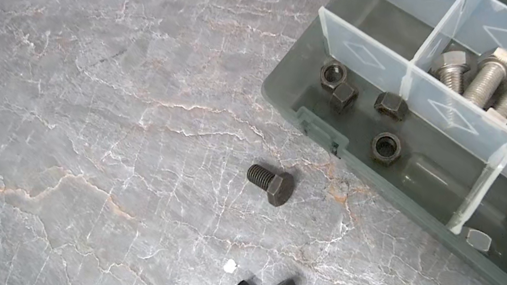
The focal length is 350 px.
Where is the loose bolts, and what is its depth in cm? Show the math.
Pixel: (272, 184)
Endpoints: (257, 164), (288, 198)
Size in pixels = √((288 - 257)² + (198 - 164)²) = 46 px
Actual size ≈ 3.5 cm
Distance from the camera = focal length · actual size / size in pixels = 350 · 3.5 / 46 = 26.6 cm
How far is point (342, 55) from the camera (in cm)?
27.0
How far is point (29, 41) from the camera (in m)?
0.364
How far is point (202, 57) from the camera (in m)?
0.319
